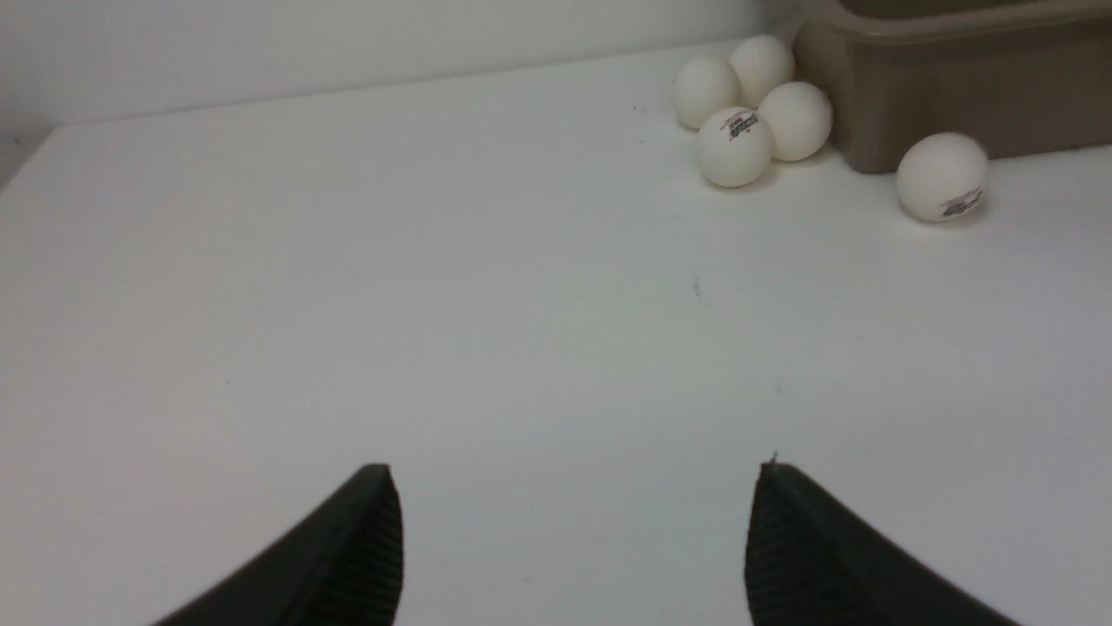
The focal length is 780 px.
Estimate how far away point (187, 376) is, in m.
0.35
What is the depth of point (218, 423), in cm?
32.5
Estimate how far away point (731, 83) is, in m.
0.45
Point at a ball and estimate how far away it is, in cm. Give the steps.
Pixel: (735, 137)
Endpoints: (735, 107), (735, 186)
Span in the image = 186 - 107 = 79 px
Real span ≈ 4.0 cm
Distance = focal length * real span / span in the image = 780 * 4.0 / 79 = 39.5 cm
